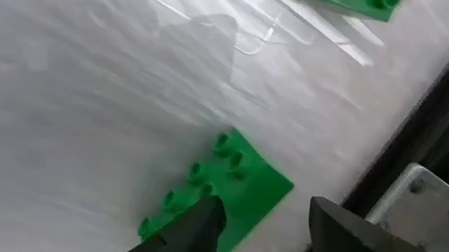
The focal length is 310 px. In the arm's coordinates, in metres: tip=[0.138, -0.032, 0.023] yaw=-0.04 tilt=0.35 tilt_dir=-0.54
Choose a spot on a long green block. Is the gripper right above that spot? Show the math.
Long green block: at (248, 194)
Spot straight below the gripper: (263, 203)
Error right in the picture: about -0.005 m
Error up in the picture: about 0.005 m
Picture right, in the arm's axes = (cos(yaw), sin(yaw)) = (cos(-0.04), sin(-0.04)) = (0.999, -0.040)
Picture up, in the arm's axes = (-sin(yaw), cos(yaw)) = (0.040, 0.999)
Move = error right * picture right + error up * picture up = -0.005 * (0.999, -0.040) + 0.005 * (0.040, 0.999) = (-0.005, 0.005) m
Target = tip + move = (0.138, -0.032) + (-0.005, 0.005) = (0.133, -0.027) m
Length of the move = sqrt((-0.005)^2 + 0.005^2) = 0.007 m
Lined up (within 0.02 m)? 0.007 < 0.02, so yes
